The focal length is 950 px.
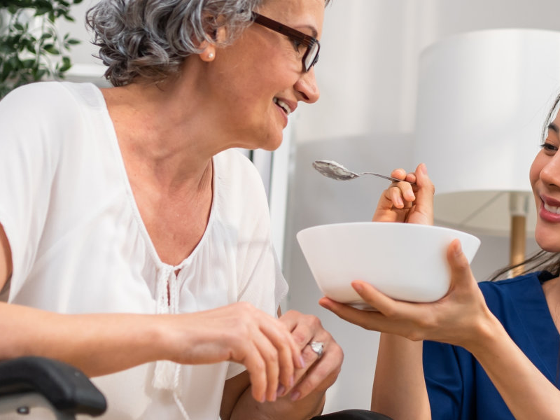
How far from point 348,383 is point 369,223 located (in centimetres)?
134

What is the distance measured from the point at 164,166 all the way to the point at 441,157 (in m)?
0.86

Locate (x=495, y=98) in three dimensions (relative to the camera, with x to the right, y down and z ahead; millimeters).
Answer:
(430, -222, 1864)

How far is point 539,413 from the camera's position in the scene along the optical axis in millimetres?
1171

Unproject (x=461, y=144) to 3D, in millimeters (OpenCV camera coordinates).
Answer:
(362, -130, 1869)

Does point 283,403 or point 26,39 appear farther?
point 26,39

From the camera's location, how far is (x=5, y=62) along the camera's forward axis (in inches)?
82.2

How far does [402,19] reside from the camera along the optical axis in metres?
2.39

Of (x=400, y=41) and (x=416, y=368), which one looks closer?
(x=416, y=368)

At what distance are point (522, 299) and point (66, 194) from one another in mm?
777

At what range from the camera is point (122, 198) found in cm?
111

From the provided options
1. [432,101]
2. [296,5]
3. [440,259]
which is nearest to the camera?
[440,259]

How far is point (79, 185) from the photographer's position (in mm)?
1073

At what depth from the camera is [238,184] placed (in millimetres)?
1342

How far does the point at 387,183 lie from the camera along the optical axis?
235 cm

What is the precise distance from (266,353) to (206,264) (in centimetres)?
35

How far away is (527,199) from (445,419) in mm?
722

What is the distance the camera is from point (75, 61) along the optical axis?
7.60 feet

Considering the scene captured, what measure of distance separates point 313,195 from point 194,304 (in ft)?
3.82

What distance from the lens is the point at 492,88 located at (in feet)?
6.16

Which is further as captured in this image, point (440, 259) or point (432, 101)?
point (432, 101)

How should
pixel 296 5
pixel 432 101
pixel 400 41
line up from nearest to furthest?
pixel 296 5, pixel 432 101, pixel 400 41

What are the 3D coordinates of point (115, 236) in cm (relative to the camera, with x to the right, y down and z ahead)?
(-19, 3, 110)
